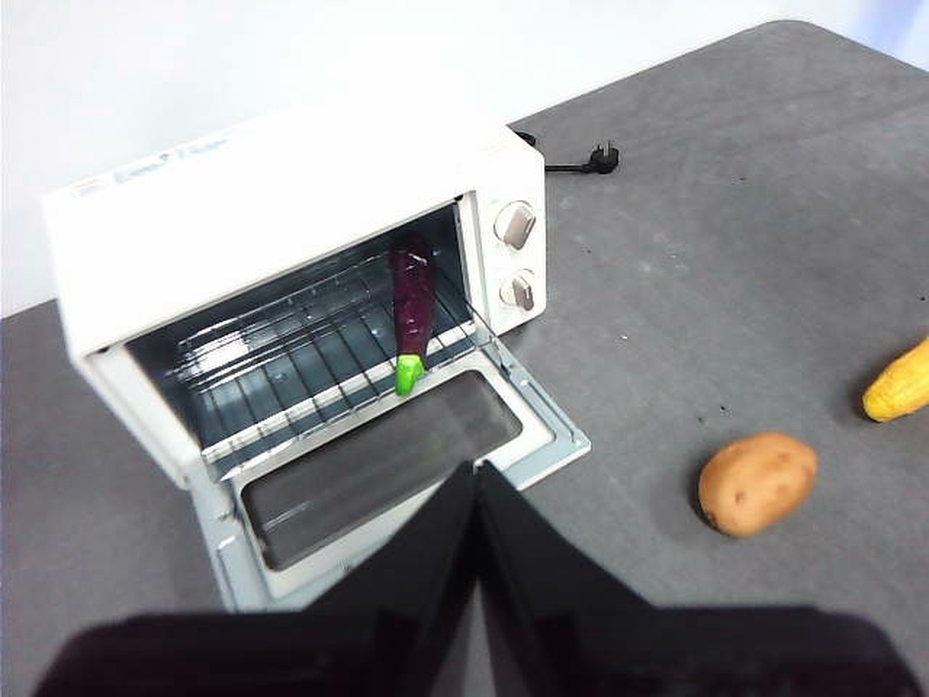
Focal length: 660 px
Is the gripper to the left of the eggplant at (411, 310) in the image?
No.
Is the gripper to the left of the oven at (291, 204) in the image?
No.
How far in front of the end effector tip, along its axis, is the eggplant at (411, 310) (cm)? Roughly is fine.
40 cm.
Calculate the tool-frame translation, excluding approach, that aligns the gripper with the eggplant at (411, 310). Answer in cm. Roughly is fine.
5 cm left; 9 cm down.
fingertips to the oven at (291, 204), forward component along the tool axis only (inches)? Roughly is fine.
15 in.
